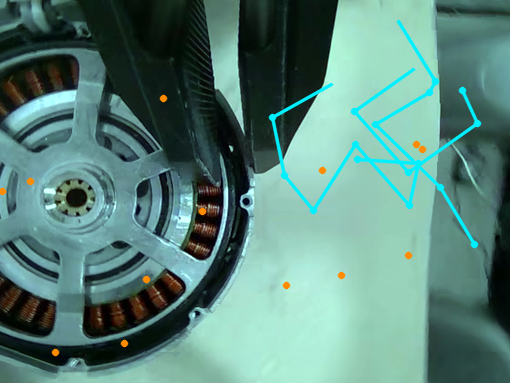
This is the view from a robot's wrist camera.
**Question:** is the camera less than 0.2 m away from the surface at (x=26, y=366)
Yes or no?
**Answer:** Yes

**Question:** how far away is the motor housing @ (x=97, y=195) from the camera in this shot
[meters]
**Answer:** 0.094 m

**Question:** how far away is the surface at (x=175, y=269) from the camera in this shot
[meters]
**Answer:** 0.097 m

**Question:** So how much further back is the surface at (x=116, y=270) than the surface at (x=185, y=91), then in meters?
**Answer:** 0.035 m

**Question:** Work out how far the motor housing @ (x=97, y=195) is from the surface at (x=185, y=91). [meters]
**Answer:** 0.045 m

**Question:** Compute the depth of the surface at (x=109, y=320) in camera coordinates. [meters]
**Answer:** 0.096 m

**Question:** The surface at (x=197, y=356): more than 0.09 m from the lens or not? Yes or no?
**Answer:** Yes

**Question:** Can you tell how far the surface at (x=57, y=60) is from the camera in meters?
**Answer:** 0.096 m

